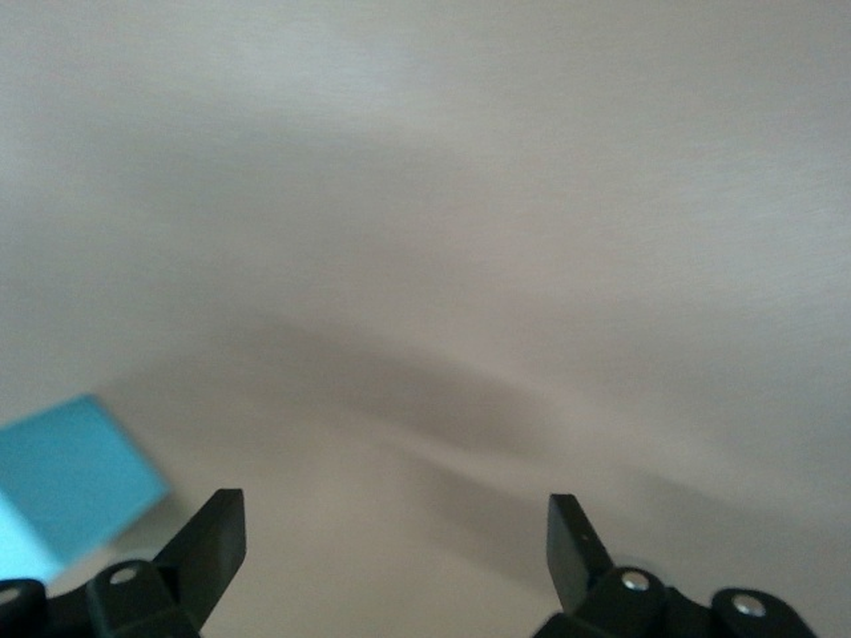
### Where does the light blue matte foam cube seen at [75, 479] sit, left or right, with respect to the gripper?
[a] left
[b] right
a

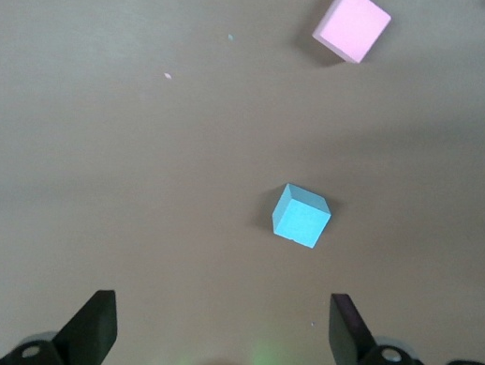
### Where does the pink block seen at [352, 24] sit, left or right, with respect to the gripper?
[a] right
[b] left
a

